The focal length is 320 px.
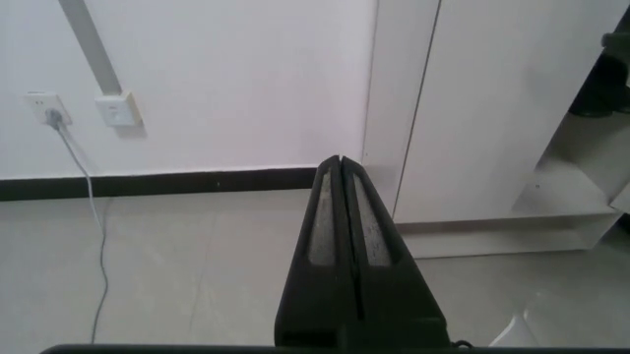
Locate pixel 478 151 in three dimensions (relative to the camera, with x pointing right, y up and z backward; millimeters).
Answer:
(235, 43, -454)

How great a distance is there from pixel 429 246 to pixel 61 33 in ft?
2.44

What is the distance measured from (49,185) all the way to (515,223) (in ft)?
3.27

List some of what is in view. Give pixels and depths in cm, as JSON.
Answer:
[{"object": "cabinet", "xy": [492, 98], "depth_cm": 39.8}]

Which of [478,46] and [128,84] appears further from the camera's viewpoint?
[128,84]

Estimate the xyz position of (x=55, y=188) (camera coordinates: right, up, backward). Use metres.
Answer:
(-0.565, -0.013, -0.700)

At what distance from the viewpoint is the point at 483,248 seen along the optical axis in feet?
2.11

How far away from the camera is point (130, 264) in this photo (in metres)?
0.61

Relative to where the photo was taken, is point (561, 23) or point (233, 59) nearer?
point (561, 23)

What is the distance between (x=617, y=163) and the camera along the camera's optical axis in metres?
0.54

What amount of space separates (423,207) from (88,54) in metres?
0.61

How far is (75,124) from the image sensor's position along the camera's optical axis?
2.030ft

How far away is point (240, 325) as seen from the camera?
1.763 ft

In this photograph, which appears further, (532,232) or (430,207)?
(532,232)

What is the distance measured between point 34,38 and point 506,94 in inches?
28.30

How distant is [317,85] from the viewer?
0.61 m

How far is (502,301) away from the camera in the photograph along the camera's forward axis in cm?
57.7

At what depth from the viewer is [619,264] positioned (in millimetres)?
638
